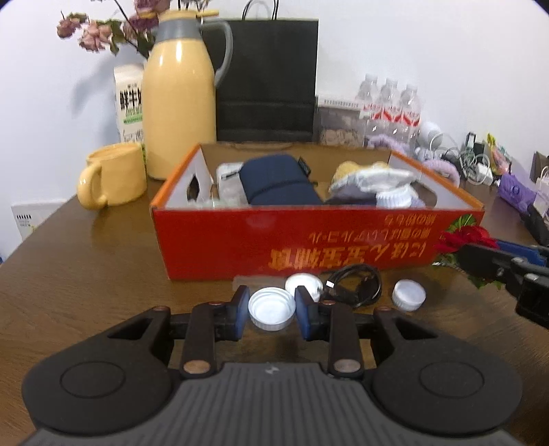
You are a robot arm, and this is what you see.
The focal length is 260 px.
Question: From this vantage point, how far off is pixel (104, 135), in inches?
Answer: The camera is 23.7 in from pixel (104, 135).

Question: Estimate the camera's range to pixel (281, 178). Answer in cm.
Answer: It's about 24.9 cm away.

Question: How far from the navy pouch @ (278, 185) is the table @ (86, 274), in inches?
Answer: approx 8.4 in

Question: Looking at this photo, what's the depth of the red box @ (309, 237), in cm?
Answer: Approximately 19.4 cm.

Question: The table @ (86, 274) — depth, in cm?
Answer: 20.4 cm.

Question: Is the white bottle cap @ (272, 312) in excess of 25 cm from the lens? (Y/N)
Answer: N

